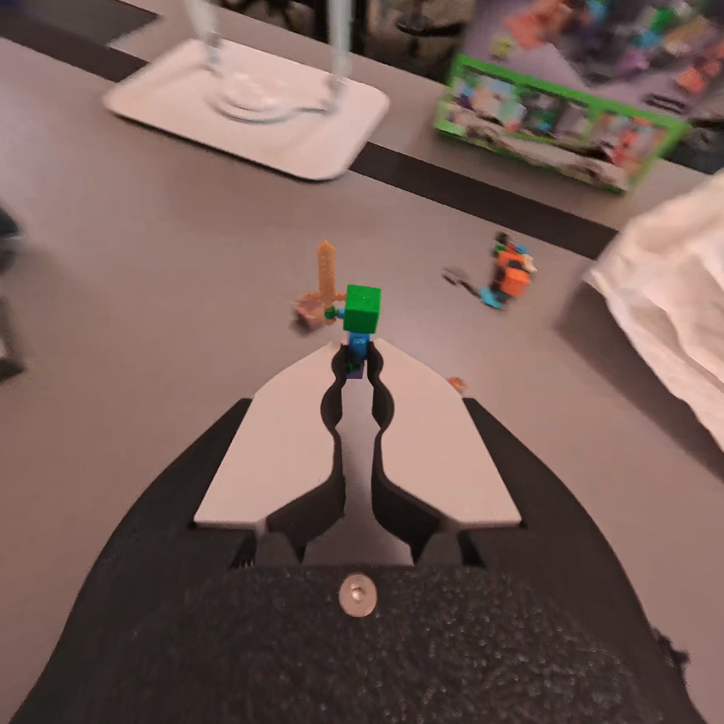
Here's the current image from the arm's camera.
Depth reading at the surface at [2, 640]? 12.9 centimetres.
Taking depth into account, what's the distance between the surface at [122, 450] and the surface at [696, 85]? 44.8 centimetres.
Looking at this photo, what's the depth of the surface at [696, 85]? 24.3 centimetres.
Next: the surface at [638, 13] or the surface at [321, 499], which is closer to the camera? The surface at [321, 499].
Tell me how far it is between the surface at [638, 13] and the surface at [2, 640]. 49.3 centimetres.
